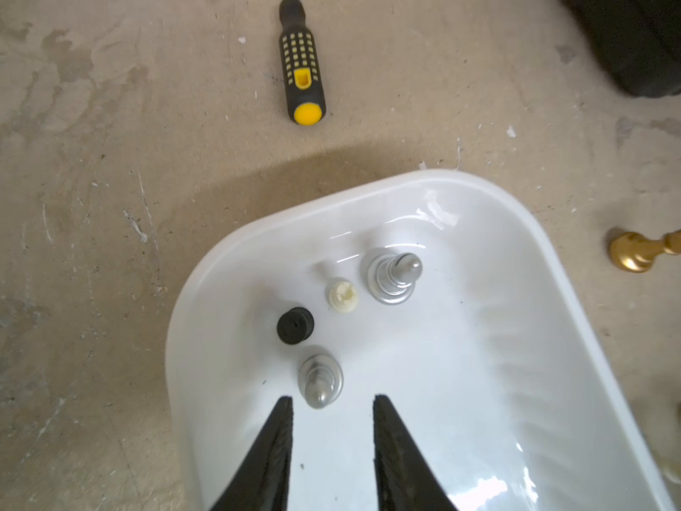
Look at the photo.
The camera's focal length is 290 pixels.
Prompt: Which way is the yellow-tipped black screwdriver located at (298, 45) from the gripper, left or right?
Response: Left for the yellow-tipped black screwdriver located at (298, 45).

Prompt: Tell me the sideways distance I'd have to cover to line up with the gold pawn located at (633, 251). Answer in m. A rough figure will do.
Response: About 0.19 m to the right, I think.

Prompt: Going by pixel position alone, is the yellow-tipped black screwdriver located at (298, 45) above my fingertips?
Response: Yes.

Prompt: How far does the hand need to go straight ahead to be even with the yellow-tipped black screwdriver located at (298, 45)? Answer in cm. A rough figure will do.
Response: About 16 cm, forward only.

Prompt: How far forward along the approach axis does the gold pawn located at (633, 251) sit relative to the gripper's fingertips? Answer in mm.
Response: About 98 mm, forward only.

